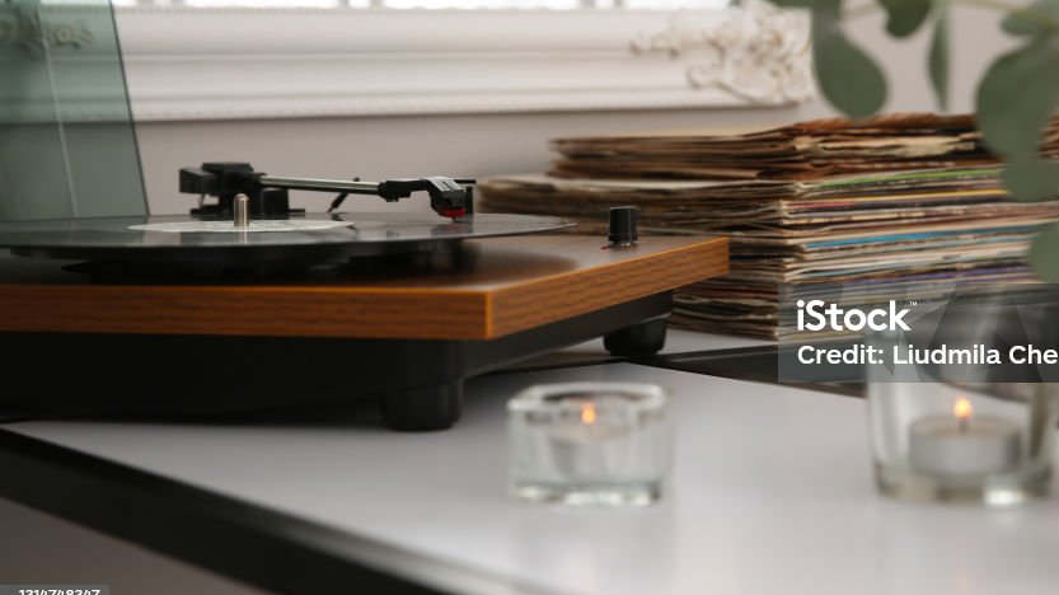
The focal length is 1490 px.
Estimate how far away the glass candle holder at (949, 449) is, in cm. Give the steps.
Endpoints: (870, 436), (1053, 447)
True size: about 7.8 cm
Apparent size = sqrt((1053 - 870)^2 + (447 - 436)^2) = 183 px
Distance = focal length * true size / apparent size = 1490 * 7.8 / 183 = 63.5 cm
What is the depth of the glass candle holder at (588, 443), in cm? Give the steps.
Endpoints: (507, 443), (673, 443)
True size: about 7.0 cm
Apparent size = 673 - 507 = 166 px
Distance = focal length * true size / apparent size = 1490 * 7.0 / 166 = 62.8 cm
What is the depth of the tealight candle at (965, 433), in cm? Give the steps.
Endpoints: (907, 438), (1022, 438)
True size: about 4.9 cm
Apparent size = 1022 - 907 = 115 px
Distance = focal length * true size / apparent size = 1490 * 4.9 / 115 = 63.5 cm
